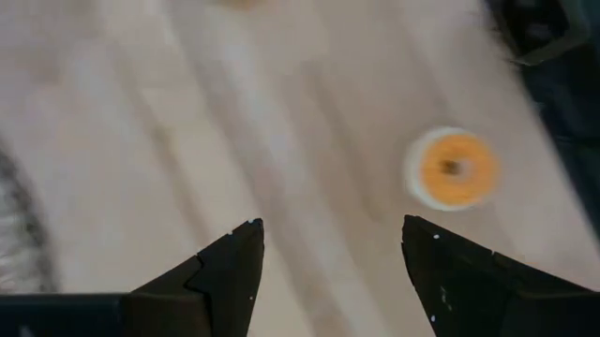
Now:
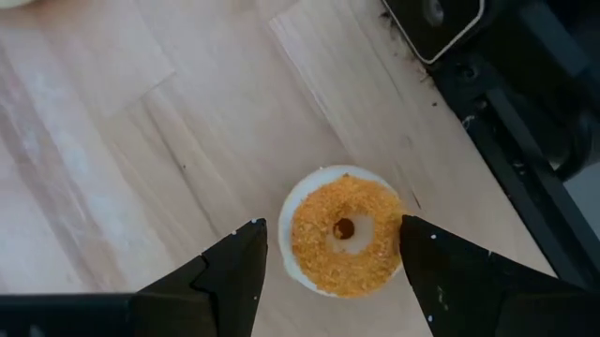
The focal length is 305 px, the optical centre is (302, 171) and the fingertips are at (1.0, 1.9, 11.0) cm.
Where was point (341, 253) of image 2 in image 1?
[450, 181]
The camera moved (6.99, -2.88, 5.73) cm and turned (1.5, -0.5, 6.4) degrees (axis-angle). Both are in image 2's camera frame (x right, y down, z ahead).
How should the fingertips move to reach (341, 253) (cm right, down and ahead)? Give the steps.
In image 1: (450, 181)
Lens distortion: small
Without the rotation = (450, 181) rotated by (-1.5, 0.5, -6.4) degrees = (454, 172)
Parallax in x = 454 - 341 = 113 px
Pixels from centre = 454 - 302 = 152 px
Depth = (focal length * move right - pixels from centre * move ahead) / parallax = (305 * 6.99 - 152 * 5.73) / 113 = (2131.95 - 870.96) / 113 = 1260.99 / 113 = 11.2 cm
Right of the camera = (x - centre x) * depth / focal length = (341 - 302) * 11.2 / 305 = 1.4 cm
Down from the camera = (y - centre y) * depth / focal length = (253 - 171) * 11.2 / 305 = 3.0 cm
From the fingertips = (right, down, depth) - fingertips = (1.4, 3.0, 11.2) - (1.0, 1.9, 11.0) = (0.4, 1.1, 0.2) cm
Would closing now pinch that exact spot? maybe
